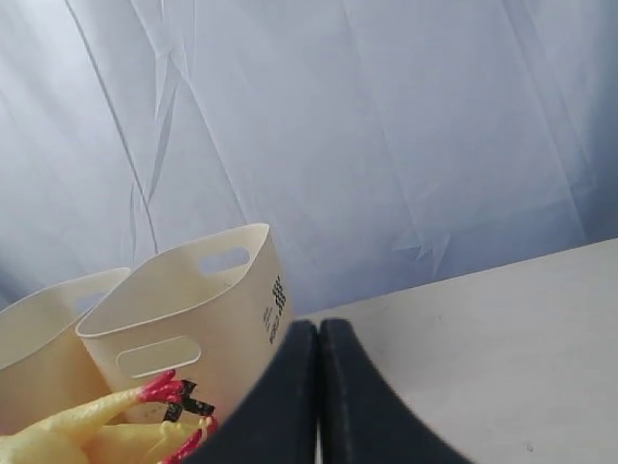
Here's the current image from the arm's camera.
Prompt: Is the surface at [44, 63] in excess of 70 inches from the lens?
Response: no

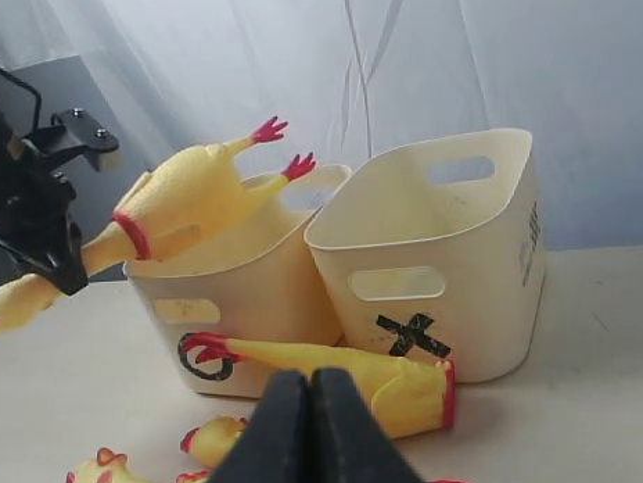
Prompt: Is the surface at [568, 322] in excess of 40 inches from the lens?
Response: no

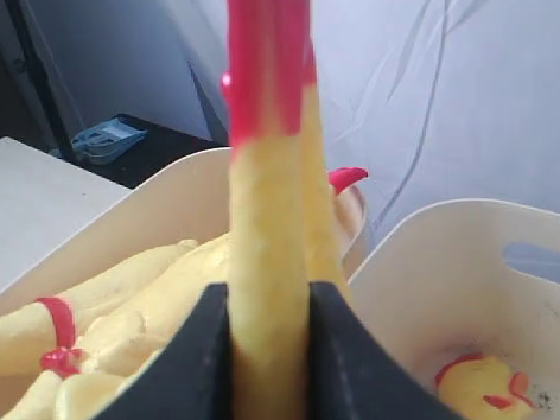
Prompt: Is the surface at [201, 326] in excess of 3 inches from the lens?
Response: yes

